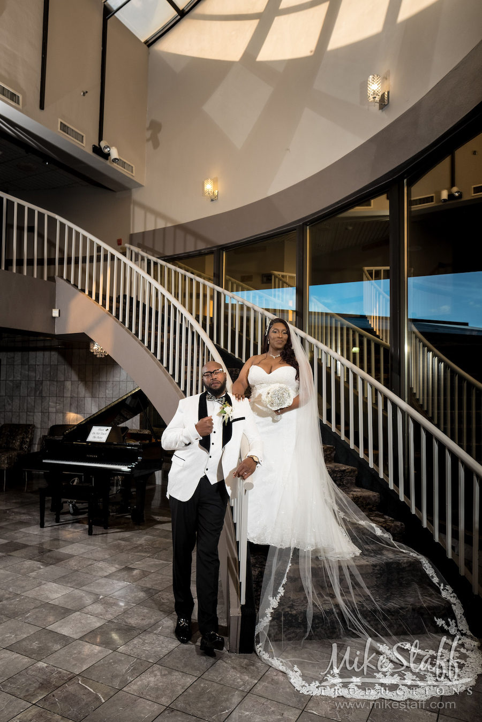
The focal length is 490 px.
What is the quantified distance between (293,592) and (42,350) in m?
9.24

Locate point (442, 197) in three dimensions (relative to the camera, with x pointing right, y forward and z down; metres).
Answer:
(2.06, 4.98, -1.67)

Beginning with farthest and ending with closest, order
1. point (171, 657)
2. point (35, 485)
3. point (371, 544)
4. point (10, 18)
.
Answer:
point (35, 485)
point (10, 18)
point (371, 544)
point (171, 657)

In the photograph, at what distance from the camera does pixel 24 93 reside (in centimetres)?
741

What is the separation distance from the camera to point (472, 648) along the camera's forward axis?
10.3 feet

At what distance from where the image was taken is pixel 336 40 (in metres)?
6.57

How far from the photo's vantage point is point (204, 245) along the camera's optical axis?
28.2ft

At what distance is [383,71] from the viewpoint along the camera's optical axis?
19.0 ft

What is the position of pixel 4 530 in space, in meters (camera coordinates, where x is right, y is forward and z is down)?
(-2.91, 6.01, 2.09)

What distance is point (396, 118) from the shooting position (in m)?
5.46

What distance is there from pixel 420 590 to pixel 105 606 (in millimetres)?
2391

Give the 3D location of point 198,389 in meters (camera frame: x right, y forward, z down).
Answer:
(-0.49, 5.66, 0.33)

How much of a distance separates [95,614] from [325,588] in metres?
1.75

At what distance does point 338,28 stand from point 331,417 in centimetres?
521

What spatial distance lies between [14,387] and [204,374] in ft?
30.6

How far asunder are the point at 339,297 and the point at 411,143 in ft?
7.03

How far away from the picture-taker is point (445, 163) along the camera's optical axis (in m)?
4.86

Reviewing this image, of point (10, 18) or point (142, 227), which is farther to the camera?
point (142, 227)

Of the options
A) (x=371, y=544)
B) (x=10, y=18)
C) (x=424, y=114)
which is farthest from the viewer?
(x=10, y=18)

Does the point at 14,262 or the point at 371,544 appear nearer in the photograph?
the point at 371,544

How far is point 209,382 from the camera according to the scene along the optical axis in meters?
3.23

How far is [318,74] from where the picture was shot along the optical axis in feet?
22.4

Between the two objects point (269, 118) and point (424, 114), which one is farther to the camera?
point (269, 118)
